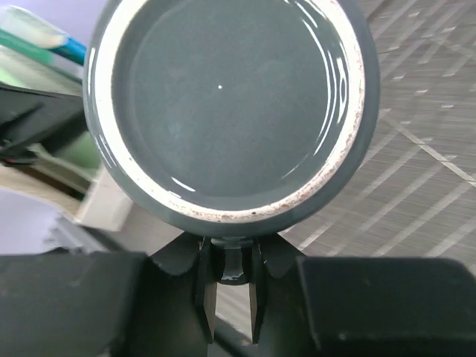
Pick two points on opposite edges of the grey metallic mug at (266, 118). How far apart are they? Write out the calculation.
Real size ≈ 8.1 cm
Endpoints: (88, 118), (376, 118)
Size in pixels = 376 − 88 = 288 px
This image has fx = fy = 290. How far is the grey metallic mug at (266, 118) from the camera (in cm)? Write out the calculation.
Distance from the camera = focal length × real size / size in pixels = 290 × 8.1 / 288 = 8.2 cm
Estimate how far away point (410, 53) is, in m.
0.38
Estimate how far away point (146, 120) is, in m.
0.08
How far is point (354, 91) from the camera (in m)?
0.08
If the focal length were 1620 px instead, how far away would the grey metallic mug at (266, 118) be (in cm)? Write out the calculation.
Distance from the camera = focal length × real size / size in pixels = 1620 × 8.1 / 288 = 45.6 cm
